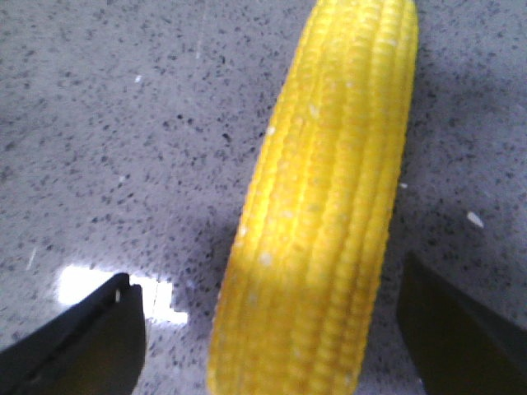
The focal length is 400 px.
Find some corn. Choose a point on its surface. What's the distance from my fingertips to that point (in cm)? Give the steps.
Where the fingertips would meet: at (271, 299), depth ~ 11.7 cm
Corn: at (300, 284), depth ~ 12.3 cm
Ahead = object depth - fingertip depth = 12.3 - 11.7 = 0.6 cm
Right of the fingertips ~ 0.9 cm
Down from the fingertips ~ -0.3 cm
Total distance = sqrt(ahead**2 + right**2 + down**2) = sqrt(0.6**2 + 0.9**2 + (-0.3)**2) = 1.1 cm
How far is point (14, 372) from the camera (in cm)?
6.9
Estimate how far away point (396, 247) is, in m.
0.166
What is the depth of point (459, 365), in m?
0.084
